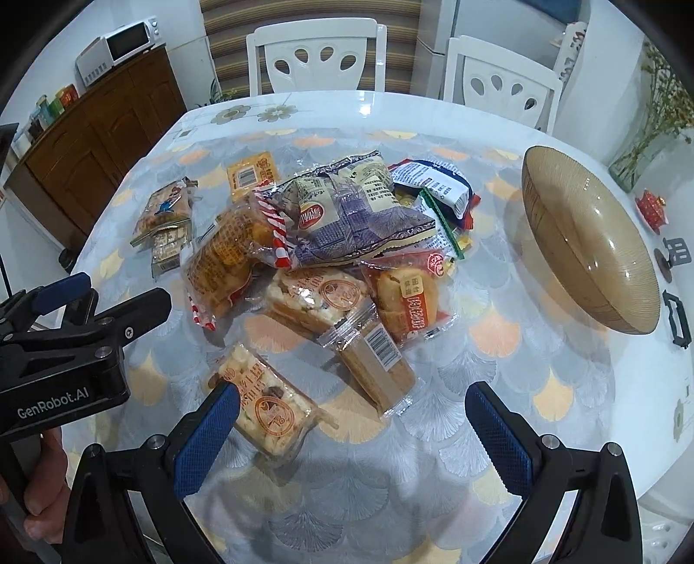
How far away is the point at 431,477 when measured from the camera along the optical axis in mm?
169

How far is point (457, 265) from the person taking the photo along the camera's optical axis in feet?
0.80

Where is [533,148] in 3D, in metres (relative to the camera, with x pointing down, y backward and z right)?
(-0.195, -0.227, 0.226)

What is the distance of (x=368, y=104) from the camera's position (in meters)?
0.40

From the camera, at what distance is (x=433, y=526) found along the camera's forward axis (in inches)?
5.90

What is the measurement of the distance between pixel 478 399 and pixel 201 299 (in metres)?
0.20

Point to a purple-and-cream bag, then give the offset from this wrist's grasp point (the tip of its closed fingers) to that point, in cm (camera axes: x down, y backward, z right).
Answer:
(347, 217), offset (-9.7, -4.7, -0.2)

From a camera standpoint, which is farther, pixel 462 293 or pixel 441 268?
pixel 462 293

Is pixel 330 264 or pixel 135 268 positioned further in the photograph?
pixel 135 268

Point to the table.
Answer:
(564, 434)

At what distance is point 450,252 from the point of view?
0.670 ft

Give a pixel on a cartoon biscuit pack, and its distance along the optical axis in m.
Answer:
[163, 213], 0.231 m

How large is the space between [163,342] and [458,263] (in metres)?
0.29

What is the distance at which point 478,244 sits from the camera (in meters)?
0.25

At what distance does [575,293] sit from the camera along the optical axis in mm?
184

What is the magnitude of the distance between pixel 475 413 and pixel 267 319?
17.8 centimetres

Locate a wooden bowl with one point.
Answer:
[590, 247]

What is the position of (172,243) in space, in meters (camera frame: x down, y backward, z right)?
(-0.068, -0.236, -0.188)

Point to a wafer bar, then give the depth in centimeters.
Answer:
[378,360], 17.8 centimeters

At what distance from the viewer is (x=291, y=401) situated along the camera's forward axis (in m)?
0.16

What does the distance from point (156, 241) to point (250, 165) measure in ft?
0.45

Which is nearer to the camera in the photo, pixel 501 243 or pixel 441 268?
pixel 441 268
